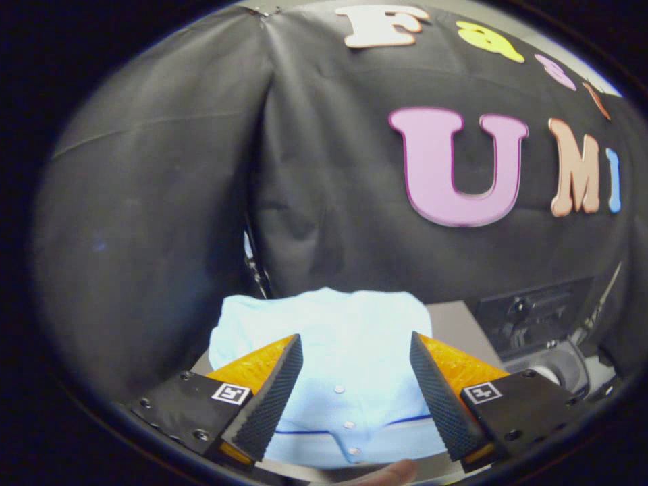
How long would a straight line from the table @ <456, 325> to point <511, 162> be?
42.6 centimeters.
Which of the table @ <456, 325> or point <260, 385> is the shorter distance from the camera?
Point <260, 385>.
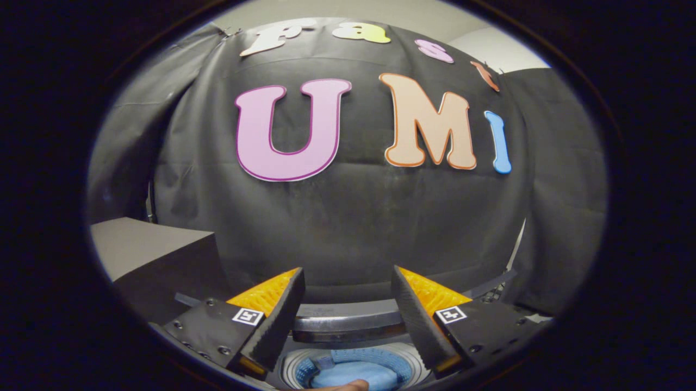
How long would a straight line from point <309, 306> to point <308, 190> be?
30.3 centimeters.
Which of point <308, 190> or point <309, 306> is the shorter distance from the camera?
Point <309, 306>.
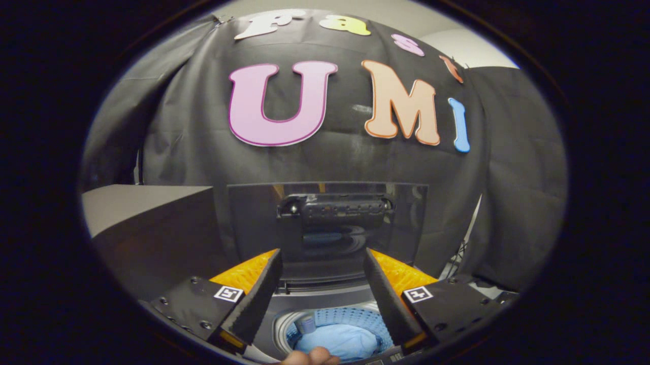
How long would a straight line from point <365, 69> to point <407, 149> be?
33.2 centimeters.
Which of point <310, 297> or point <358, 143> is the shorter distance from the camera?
Point <310, 297>.
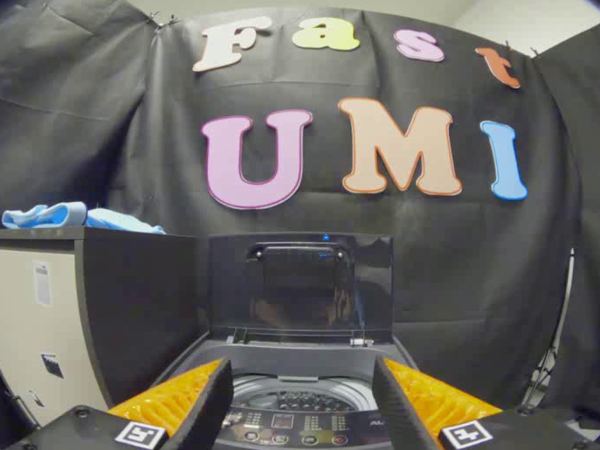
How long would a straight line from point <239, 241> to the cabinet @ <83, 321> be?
34.6 centimeters.
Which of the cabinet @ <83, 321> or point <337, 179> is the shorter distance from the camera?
The cabinet @ <83, 321>.
